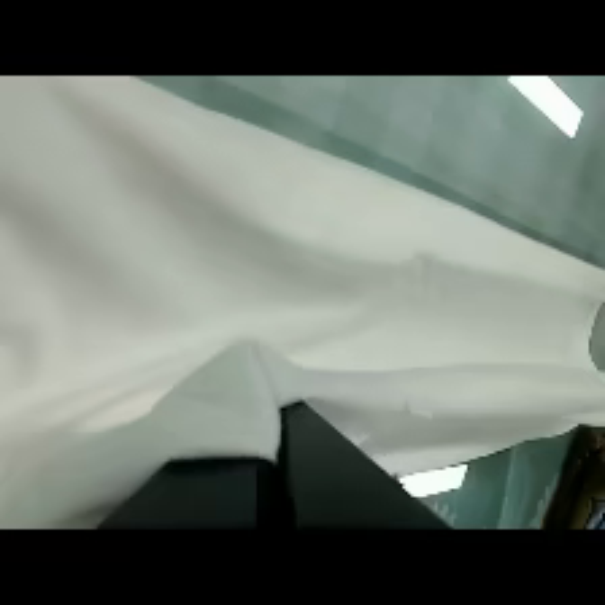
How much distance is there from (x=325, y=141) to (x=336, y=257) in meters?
0.054

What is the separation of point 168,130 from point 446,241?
205 mm

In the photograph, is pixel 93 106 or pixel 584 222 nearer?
pixel 93 106

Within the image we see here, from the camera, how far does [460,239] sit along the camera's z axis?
0.395 m

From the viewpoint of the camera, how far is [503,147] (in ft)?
1.349

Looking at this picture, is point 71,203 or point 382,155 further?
point 382,155

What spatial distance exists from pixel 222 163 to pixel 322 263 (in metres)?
0.076

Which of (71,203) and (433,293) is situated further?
(433,293)

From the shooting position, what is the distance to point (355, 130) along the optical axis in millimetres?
307

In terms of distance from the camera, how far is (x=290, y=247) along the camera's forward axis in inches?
11.33

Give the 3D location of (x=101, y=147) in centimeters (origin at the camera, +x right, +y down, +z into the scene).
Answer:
(-6.1, -5.6, 21.9)

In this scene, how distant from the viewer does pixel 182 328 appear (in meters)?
0.260

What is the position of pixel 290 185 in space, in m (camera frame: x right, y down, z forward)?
(0.004, -0.056, 0.283)

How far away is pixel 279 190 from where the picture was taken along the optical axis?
278 millimetres

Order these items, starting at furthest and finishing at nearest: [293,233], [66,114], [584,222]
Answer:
1. [584,222]
2. [293,233]
3. [66,114]

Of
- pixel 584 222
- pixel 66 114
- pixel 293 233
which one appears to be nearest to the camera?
pixel 66 114

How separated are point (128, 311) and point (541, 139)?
0.332 metres

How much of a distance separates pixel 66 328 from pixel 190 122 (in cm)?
8.7

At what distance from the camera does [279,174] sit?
0.908 feet

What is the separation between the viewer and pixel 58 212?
212 millimetres

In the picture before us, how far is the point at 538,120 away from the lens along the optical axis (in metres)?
0.435

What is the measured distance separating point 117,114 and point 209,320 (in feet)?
0.295

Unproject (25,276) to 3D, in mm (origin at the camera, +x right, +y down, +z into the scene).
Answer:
(-83, -12, 211)
